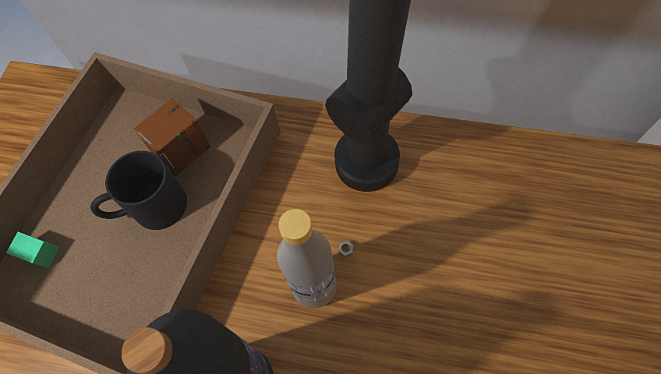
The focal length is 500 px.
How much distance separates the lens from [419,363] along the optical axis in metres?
0.626

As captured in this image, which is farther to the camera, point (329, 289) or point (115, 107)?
point (115, 107)

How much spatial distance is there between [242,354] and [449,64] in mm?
581

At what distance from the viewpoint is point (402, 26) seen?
0.459 metres

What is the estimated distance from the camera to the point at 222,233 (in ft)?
2.226

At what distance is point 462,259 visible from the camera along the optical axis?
0.680 m

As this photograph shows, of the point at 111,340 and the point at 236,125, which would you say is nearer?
the point at 111,340

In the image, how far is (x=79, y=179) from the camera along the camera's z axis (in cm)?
75.9

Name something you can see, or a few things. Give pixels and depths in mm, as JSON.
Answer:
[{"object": "bottle", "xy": [305, 260], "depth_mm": 512}, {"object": "block", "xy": [33, 249], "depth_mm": 673}, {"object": "mug", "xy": [139, 185], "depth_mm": 730}, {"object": "box", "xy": [173, 136], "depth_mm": 693}]

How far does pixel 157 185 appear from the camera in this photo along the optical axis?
74.3 cm

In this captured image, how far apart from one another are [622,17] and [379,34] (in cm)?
42.4

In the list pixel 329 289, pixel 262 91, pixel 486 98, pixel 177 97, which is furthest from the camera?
pixel 262 91

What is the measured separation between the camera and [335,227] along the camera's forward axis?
709 mm

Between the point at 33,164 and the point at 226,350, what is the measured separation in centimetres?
47.8

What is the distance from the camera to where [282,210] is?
2.375ft

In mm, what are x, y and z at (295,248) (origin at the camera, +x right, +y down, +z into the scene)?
(-34, 60, 486)

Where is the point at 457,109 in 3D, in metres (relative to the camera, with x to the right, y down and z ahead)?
(0.235, -0.144, 0.933)

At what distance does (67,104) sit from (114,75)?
0.092 meters
